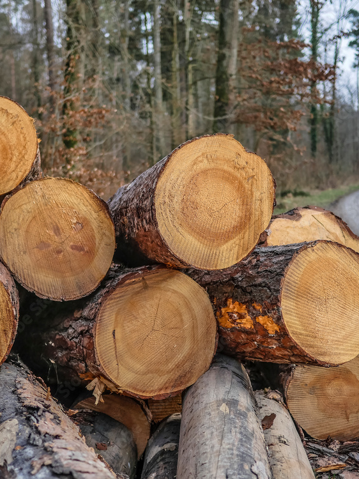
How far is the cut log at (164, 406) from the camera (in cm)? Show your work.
Opposite edges: (148, 406), (181, 399)
Actual size ≈ 22.4 cm
Size in pixels = √((181 − 148)² + (406 − 399)²) = 34 px
Focal length ≈ 420 px
Distance = focal length × actual size / size in pixels = 420 × 22.4 / 34 = 276.7 cm
